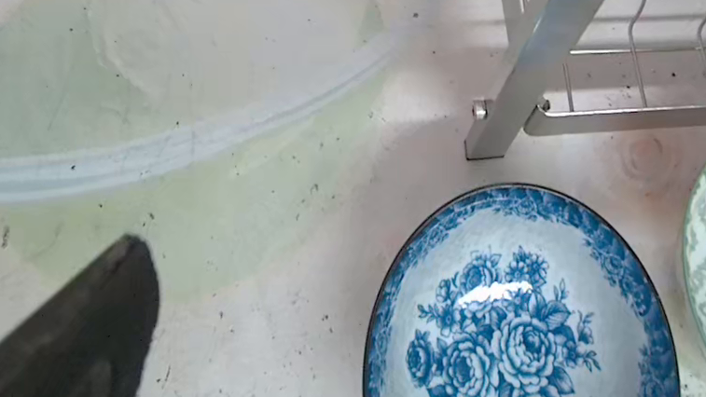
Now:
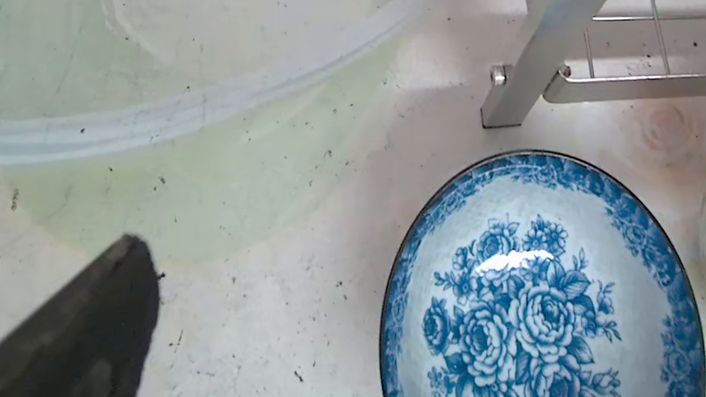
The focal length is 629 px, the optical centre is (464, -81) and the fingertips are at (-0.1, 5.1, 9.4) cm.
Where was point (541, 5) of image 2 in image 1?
[520, 39]
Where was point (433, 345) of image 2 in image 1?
[416, 377]
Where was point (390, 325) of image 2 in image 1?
[374, 358]
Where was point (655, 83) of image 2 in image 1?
[632, 116]
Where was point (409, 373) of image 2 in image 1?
out of view
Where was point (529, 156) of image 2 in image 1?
[509, 189]
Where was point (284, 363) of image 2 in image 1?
out of view
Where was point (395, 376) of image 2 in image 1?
out of view
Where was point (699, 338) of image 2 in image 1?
[674, 367]
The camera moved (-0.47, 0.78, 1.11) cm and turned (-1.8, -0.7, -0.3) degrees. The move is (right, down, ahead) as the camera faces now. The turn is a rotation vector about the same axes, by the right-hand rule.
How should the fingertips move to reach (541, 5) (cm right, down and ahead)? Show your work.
Match in image 1: (520, 39)
Lens distortion: small, but non-square pixels can throw off triangulation
Depth by eye ≈ 21.7 cm
Right of the camera ≈ 2.7 cm
Down from the camera ≈ 2.8 cm
From the fingertips = (right, down, depth) - fingertips = (2.7, 2.8, 21.7) - (-0.1, 5.1, 9.4) = (2.8, -2.3, 12.3) cm
Between the fingers? no
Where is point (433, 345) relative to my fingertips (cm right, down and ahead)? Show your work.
Match in image 1: (416, 377)
Lens distortion: small, but non-square pixels can throw off triangulation
Depth by eye ≈ 25.1 cm
Right of the camera ≈ -1.2 cm
Down from the camera ≈ 15.9 cm
From the fingertips = (right, down, depth) - fingertips = (-1.2, 15.9, 25.1) - (-0.1, 5.1, 9.4) = (-1.1, 10.8, 15.7) cm
Between the fingers? no
